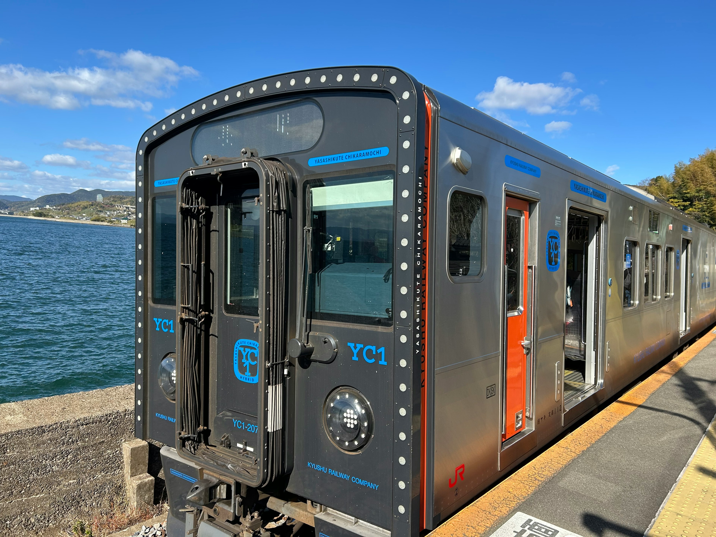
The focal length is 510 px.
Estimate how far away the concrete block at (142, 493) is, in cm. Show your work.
Endpoints: (140, 474), (140, 508)
Physical span ≈ 29.6 cm
Span in the image = 508 - 474 = 34 px
Depth = focal length * physical span / span in the image = 510 * 29.6 / 34 = 444.0 cm
